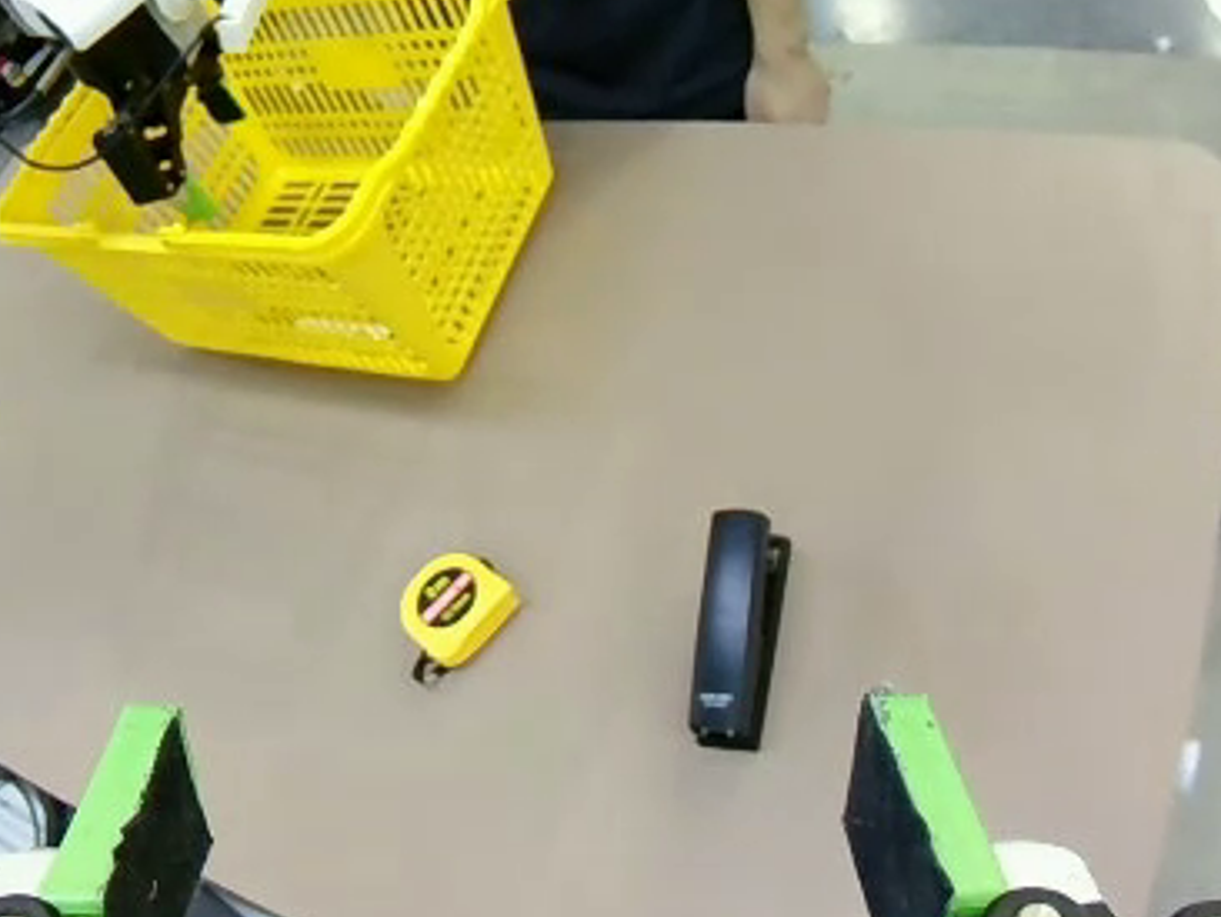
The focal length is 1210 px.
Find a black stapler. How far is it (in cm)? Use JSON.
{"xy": [738, 625], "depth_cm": 57.5}
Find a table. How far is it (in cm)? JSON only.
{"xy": [942, 358], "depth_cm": 66.4}
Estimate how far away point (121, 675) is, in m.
0.77
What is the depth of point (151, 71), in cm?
68.1
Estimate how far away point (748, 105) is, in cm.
107.0
